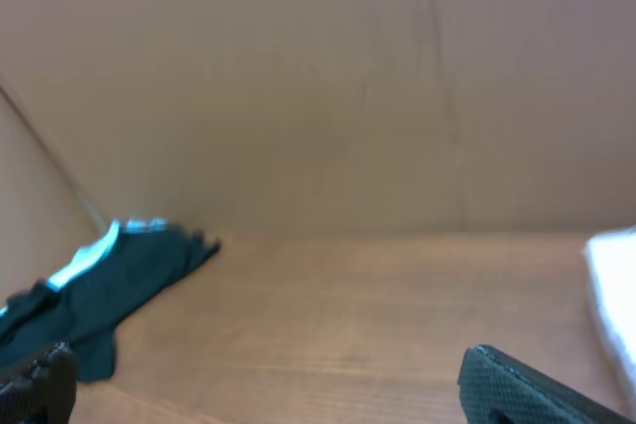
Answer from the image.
1. Please estimate how far the cloth at (630, 253) lies ahead of the gripper tips along its pointing axis. (Unit: mm) A rough figure will do.
Roughly 255 millimeters
